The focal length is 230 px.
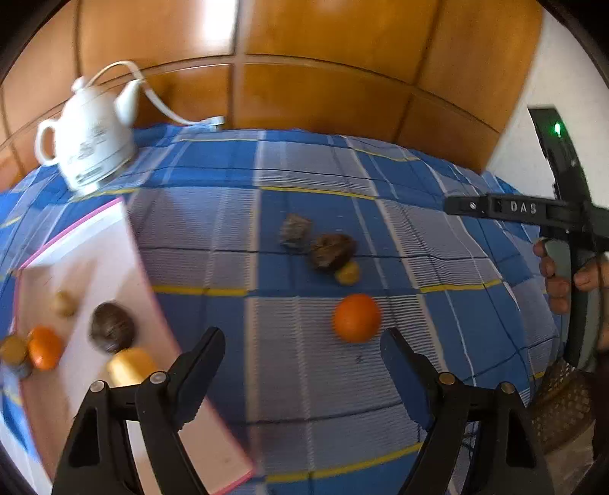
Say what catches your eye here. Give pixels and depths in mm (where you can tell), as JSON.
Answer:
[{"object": "orange", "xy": [357, 318], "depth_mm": 168}, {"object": "dark brown fruit", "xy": [112, 328], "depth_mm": 129}, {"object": "white electric kettle", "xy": [90, 145]}, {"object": "small yellow fruit", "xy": [348, 273], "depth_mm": 212}, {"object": "small pale fruit", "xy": [65, 303]}, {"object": "pink-rimmed white tray", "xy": [114, 267], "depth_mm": 184}]

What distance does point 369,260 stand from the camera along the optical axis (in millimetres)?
249

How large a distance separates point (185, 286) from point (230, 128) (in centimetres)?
39.6

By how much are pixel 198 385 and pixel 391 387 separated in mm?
154

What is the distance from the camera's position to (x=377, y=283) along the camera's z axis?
231mm

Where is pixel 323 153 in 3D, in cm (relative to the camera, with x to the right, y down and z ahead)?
(3.7, -19.8, 38.1)

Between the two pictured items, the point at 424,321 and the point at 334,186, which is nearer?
the point at 424,321

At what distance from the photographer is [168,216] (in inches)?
9.33

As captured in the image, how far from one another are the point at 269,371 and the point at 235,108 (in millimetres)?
482

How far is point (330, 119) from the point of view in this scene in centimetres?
44.2

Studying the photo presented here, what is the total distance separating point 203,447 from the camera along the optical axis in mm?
115

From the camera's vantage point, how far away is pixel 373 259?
0.824 ft

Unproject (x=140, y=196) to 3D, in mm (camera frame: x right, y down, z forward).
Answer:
(-217, -92, 249)

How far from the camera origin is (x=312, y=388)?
0.158m

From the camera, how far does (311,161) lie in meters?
0.355

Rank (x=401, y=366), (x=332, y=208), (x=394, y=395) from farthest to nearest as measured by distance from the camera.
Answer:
(x=332, y=208) → (x=394, y=395) → (x=401, y=366)

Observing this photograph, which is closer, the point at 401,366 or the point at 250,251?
the point at 401,366

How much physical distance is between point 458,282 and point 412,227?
10.0 centimetres
